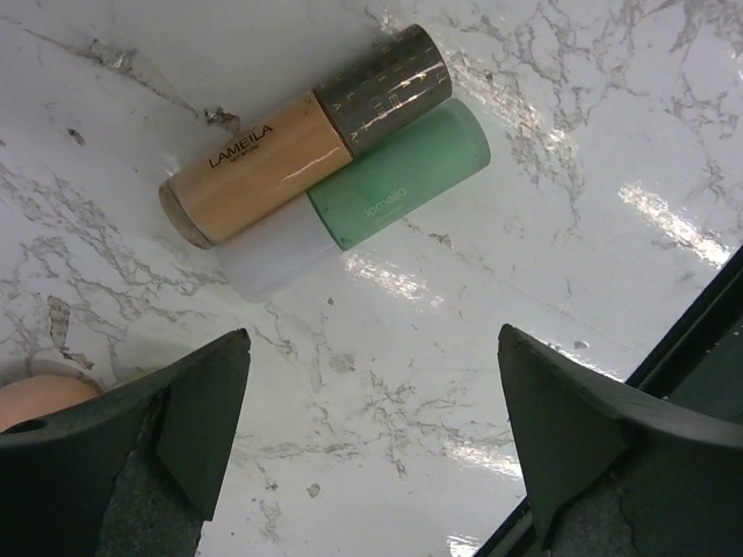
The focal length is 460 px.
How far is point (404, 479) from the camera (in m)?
0.285
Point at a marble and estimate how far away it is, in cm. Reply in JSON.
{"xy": [601, 215], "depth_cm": 23.1}
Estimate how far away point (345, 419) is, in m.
0.258
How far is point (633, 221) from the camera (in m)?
0.236
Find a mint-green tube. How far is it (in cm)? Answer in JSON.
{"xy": [434, 153], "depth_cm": 17.5}
